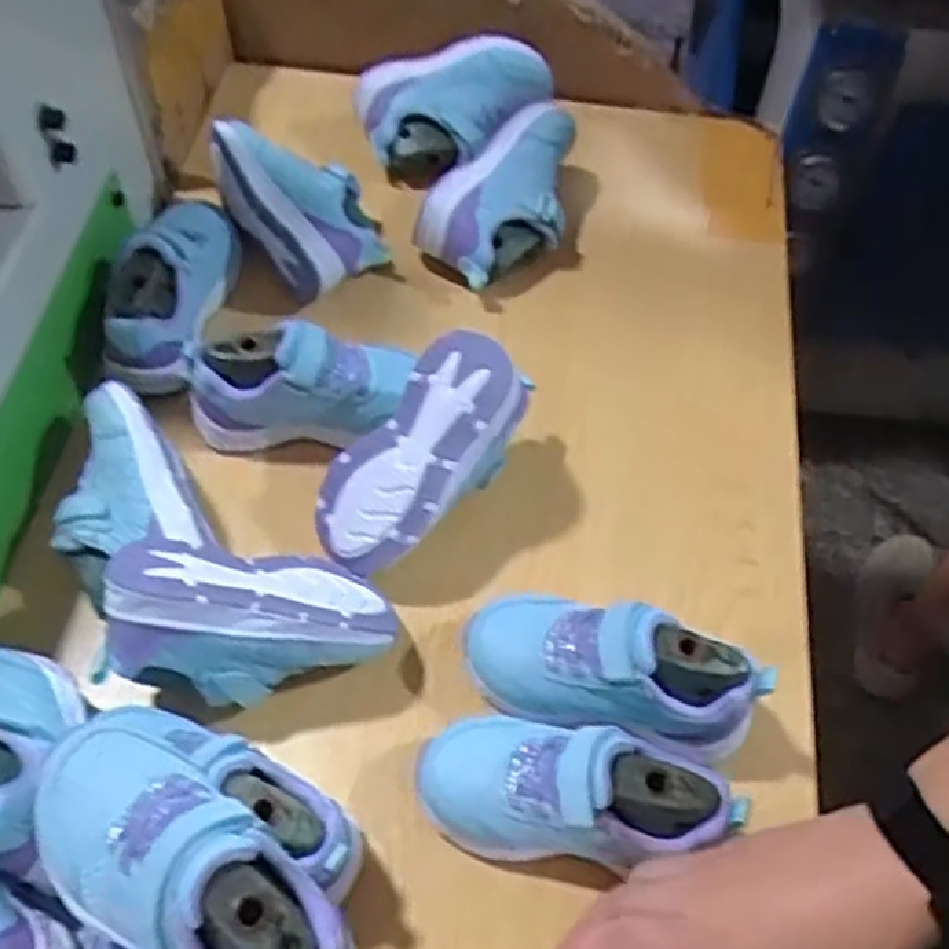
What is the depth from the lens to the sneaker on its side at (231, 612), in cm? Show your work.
Opposite edges: (101, 602), (394, 642)
True size across the line of sight ≈ 15.9 cm
Apparent size = √((394 - 101)² + (642 - 602)²) = 296 px
Focal length ≈ 1020 px
Distance = focal length × true size / apparent size = 1020 × 15.9 / 296 = 54.8 cm
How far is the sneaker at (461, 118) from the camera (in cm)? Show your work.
Opposite edges: (375, 154), (540, 53)
True size across the line of sight ≈ 14.9 cm
Apparent size = √((540 - 375)² + (154 - 53)²) = 193 px
Distance = focal length × true size / apparent size = 1020 × 14.9 / 193 = 78.7 cm
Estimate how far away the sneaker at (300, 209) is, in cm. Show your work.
Opposite edges: (219, 119), (313, 300)
True size across the line of sight ≈ 14.3 cm
Apparent size = √((313 - 219)² + (300 - 119)²) = 204 px
Distance = focal length × true size / apparent size = 1020 × 14.3 / 204 = 71.5 cm
